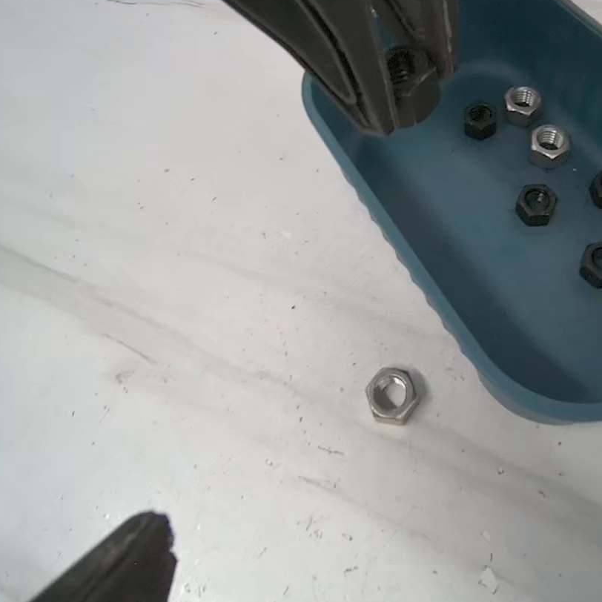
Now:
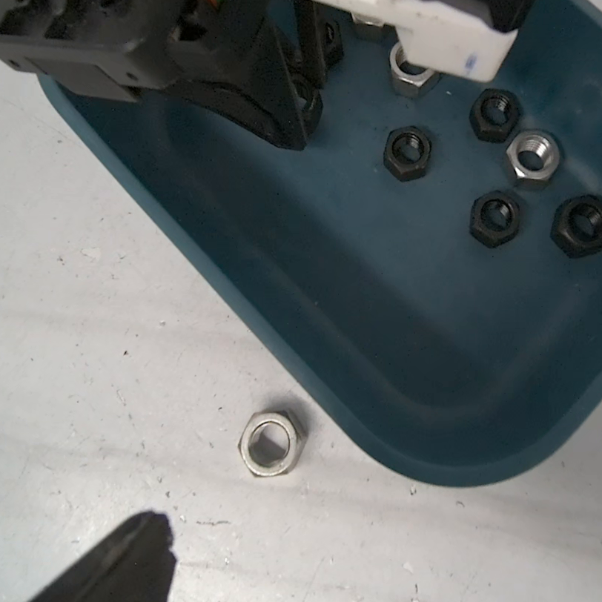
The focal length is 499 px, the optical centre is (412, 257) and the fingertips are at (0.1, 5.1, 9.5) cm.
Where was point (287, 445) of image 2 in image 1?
[403, 402]
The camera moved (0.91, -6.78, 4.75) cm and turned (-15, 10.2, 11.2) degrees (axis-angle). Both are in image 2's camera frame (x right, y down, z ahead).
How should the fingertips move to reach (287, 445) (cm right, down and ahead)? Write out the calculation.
Same point in image 1: (403, 402)
Lens distortion: small
Corrected for the turn = (403, 402) rotated by (15, -10.2, -11.2) degrees = (330, 277)
Shift in y = 277 - 445 = -168 px
Pixels from centre = 277 - 257 = 20 px
Depth = (focal length * move down - pixels from centre * move ahead) / shift = (499 * (-6.78) - 20 * 4.75) / (-168) = (-3383.22 - 95) / (-168) = -3478.22 / (-168) = 20.7 cm
Right of the camera ≈ -5.2 cm
Down from the camera ≈ 7.3 cm
From the fingertips = (right, down, depth) - fingertips = (-5.2, 7.3, 20.7) - (0.1, 5.1, 9.5) = (-5.3, 2.2, 11.2) cm
Would closing now pinch that exact spot? no
